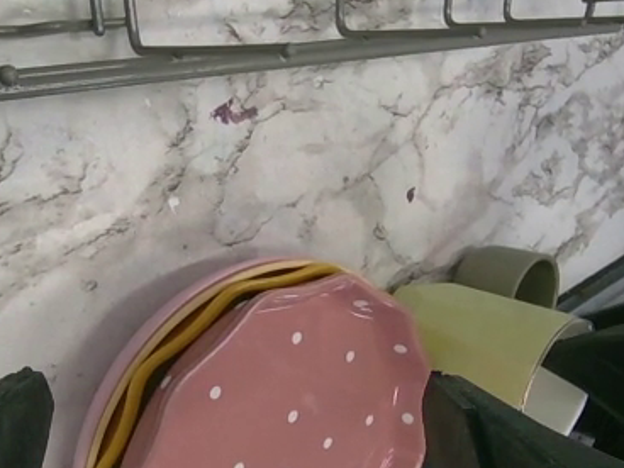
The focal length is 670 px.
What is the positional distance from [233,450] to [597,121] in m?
0.44

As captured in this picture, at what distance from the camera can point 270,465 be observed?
302mm

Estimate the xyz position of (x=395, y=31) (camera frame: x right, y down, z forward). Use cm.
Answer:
(4.4, -10.8, 37.5)

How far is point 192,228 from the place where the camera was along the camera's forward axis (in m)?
0.31

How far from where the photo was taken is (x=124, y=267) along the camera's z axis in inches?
11.18

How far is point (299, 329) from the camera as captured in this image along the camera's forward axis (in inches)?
11.75

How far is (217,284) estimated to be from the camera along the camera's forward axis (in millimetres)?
279

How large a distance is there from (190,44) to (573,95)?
0.36 metres

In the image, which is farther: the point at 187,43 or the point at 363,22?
the point at 363,22

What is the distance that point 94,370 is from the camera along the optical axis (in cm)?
28.2

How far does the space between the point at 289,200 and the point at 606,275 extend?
444 mm

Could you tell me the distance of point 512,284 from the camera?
0.43 m

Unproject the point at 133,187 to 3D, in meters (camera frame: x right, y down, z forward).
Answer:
(-0.076, -0.019, 0.280)

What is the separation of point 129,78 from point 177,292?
9.8 cm

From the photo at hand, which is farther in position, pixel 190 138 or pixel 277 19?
pixel 277 19

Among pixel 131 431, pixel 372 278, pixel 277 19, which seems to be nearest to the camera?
pixel 131 431

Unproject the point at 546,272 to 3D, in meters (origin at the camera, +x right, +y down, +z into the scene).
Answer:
(0.159, 0.027, 0.464)

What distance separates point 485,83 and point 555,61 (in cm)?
9.0

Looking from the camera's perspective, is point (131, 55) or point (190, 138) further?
point (190, 138)

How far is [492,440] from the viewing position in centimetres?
10.9

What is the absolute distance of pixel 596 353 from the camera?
34.6 cm

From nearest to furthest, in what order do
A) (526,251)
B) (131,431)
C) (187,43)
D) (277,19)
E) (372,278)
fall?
1. (131,431)
2. (187,43)
3. (277,19)
4. (372,278)
5. (526,251)

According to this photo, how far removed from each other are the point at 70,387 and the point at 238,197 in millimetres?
117
